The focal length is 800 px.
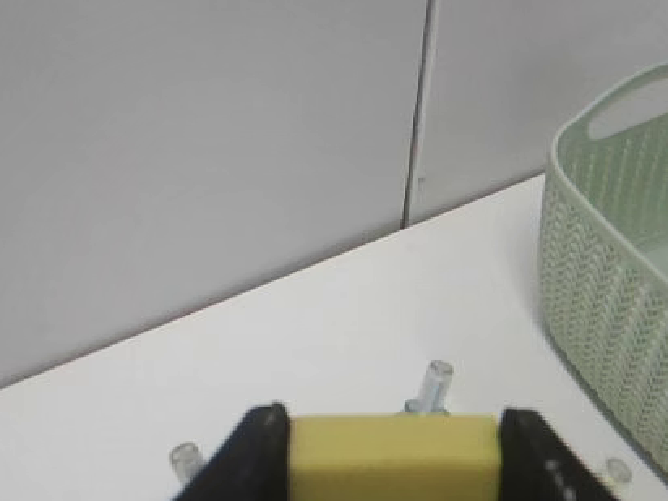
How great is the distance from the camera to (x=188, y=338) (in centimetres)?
32.8

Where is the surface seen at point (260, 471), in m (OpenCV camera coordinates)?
(-0.009, 0.027, 0.097)

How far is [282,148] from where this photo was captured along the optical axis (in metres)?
0.31

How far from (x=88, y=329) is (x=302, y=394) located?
3.45 inches

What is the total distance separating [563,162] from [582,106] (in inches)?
4.66

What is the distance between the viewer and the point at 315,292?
34.9 centimetres

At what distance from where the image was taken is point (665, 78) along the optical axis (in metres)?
0.32

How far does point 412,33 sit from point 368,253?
106mm

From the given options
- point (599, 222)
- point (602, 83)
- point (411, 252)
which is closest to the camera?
point (599, 222)

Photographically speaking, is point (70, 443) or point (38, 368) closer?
point (70, 443)

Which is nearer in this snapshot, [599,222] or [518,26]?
[599,222]

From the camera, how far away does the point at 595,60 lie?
15.22 inches

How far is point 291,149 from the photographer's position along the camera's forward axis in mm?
313

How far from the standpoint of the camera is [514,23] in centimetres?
33.7

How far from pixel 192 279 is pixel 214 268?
0.01 meters

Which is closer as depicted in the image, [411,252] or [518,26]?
[518,26]

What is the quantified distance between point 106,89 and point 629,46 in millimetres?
264

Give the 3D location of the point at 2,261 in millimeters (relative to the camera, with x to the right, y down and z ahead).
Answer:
(-111, 4, 276)

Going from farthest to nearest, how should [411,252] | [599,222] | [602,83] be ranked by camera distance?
1. [602,83]
2. [411,252]
3. [599,222]

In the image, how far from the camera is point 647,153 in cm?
34.2

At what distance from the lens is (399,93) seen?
32.6 cm

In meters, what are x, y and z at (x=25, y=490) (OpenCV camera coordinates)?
(-0.106, 0.083, 0.282)

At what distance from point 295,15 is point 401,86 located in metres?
0.07
